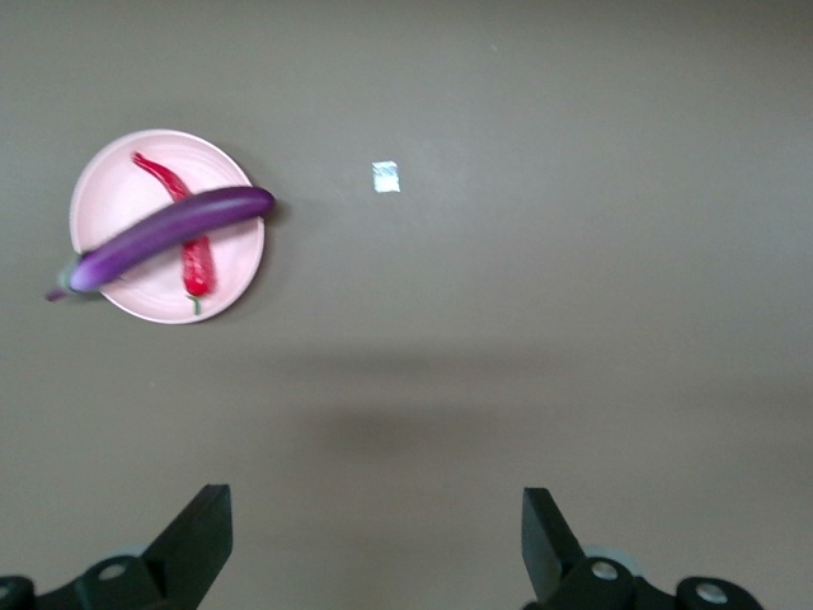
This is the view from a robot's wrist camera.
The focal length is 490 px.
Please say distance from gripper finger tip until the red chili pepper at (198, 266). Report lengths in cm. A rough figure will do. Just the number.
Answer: 42
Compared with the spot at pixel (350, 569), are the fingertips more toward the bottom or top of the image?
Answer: top
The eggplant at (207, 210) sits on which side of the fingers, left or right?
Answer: left
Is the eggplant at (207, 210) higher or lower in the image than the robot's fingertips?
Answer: higher
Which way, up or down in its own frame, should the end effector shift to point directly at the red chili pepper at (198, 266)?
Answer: up
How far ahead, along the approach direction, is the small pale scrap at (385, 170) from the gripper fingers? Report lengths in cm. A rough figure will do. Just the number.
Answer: 38
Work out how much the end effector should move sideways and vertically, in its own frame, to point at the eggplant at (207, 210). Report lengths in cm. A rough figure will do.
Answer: left: 19; up: 13
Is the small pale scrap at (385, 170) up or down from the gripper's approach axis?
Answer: up
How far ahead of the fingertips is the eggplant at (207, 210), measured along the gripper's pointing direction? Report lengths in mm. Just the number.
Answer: 326
